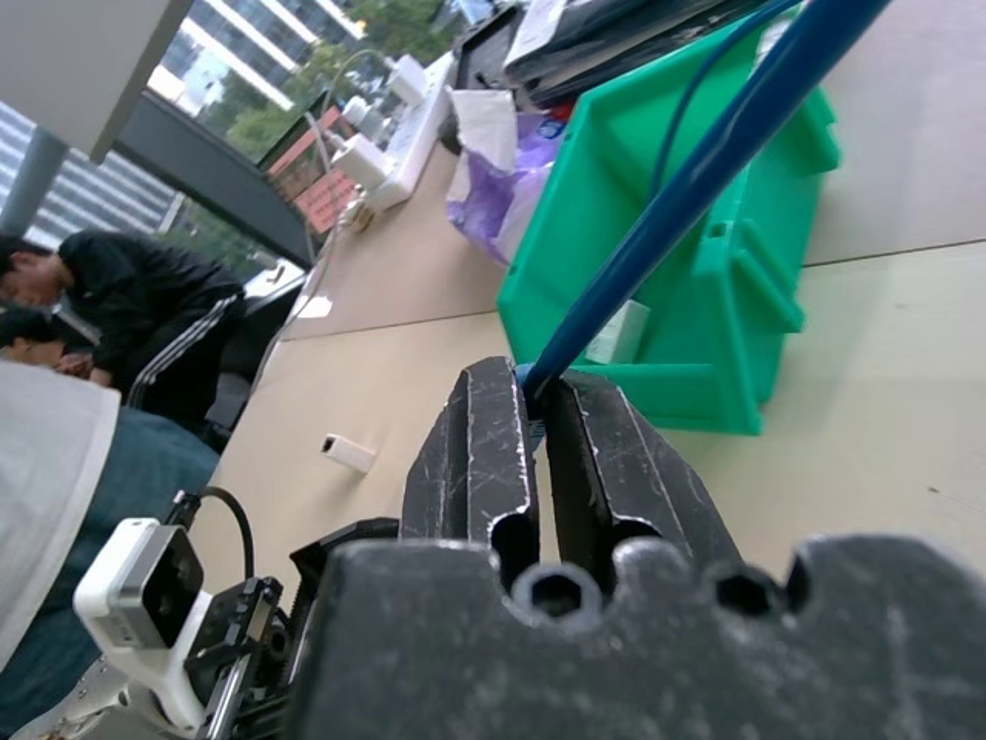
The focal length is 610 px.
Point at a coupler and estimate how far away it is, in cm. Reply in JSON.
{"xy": [347, 450], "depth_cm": 44.0}
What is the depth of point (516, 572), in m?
0.065
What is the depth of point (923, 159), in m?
0.252
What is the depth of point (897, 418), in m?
0.217
